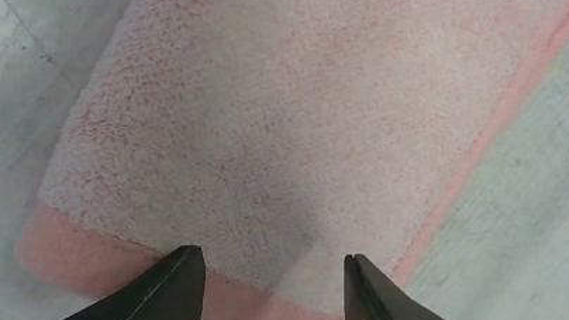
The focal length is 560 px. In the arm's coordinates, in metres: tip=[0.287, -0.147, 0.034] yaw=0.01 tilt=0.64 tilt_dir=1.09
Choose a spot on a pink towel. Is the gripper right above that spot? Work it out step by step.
Pink towel: pixel (341, 21)
Spot straight below the gripper: (254, 240)
Offset right in the image ≈ 0.027 m
Offset up in the image ≈ 0.062 m
Image right, in the arm's axes = (cos(yaw), sin(yaw)) = (cos(0.01), sin(0.01)) = (1.000, 0.010)
Image up, in the arm's axes = (-sin(yaw), cos(yaw)) = (-0.010, 1.000)
Move = offset right · image right + offset up · image up = 0.027 · (1.000, 0.010) + 0.062 · (-0.010, 1.000) = (0.026, 0.062) m
New position = tip + move = (0.287, -0.147) + (0.026, 0.062) = (0.313, -0.085) m
Distance to move = √(0.026² + 0.062²) = 0.067 m
Lined up (within 0.02 m)? 0.067 ≥ 0.02, so no
